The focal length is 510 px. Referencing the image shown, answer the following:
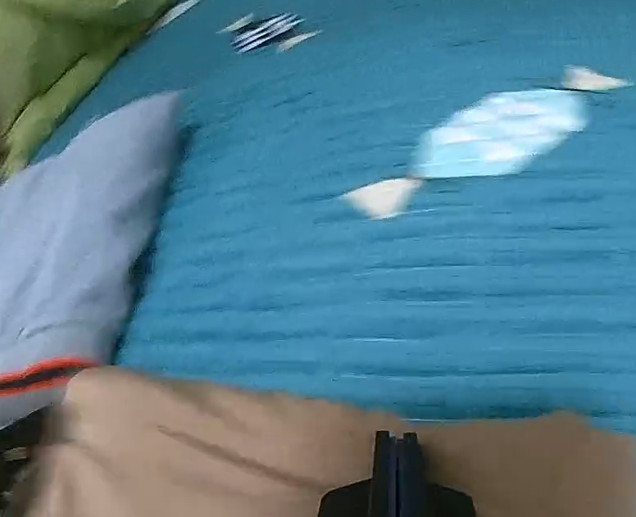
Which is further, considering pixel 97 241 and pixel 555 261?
pixel 97 241

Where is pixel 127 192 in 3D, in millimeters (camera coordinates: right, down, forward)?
(-132, -48, 330)

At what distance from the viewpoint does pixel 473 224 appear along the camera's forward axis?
238 millimetres

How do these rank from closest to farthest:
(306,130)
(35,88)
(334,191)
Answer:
1. (334,191)
2. (306,130)
3. (35,88)

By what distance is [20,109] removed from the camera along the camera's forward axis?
581mm

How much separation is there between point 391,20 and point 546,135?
21.0 centimetres

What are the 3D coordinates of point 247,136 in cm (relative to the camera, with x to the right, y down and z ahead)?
(-5.5, -9.2, 37.3)

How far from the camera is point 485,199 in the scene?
0.244m

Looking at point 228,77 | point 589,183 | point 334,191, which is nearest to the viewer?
point 589,183

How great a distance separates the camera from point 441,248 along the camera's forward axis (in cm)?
23.7

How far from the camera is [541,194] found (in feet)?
0.759

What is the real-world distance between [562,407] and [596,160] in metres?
0.135

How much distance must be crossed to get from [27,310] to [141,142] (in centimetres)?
14.3

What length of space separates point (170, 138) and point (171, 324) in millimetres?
161

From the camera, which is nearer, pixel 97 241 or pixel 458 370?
pixel 458 370

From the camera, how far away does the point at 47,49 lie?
571mm

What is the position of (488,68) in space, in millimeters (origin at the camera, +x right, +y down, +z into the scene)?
(108, -130, 308)

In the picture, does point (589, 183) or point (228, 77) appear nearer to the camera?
point (589, 183)

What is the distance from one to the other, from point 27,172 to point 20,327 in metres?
0.195

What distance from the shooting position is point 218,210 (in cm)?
33.3

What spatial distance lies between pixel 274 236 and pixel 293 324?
6.4cm

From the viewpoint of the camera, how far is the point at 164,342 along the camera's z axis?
28.2 cm

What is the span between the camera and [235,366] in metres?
0.249
